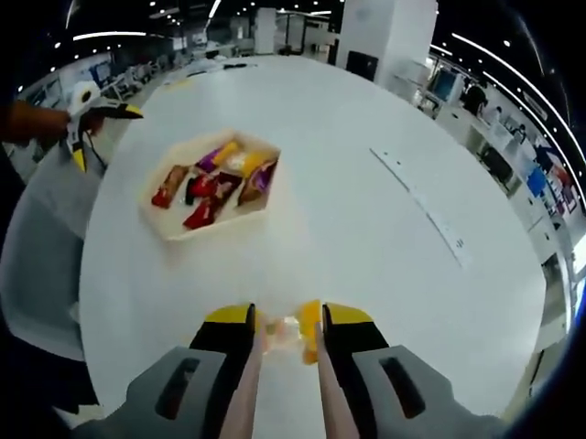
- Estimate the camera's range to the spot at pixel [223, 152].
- 10.8 inches
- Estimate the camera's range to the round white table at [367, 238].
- 9.3 inches
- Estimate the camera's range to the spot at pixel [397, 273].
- 8.2 inches
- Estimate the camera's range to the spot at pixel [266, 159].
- 10.9 inches
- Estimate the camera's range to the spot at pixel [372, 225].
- 9.8 inches
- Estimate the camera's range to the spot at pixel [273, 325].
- 6.1 inches
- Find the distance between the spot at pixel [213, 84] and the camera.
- 24.0 inches
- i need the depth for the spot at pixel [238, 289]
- 7.4 inches
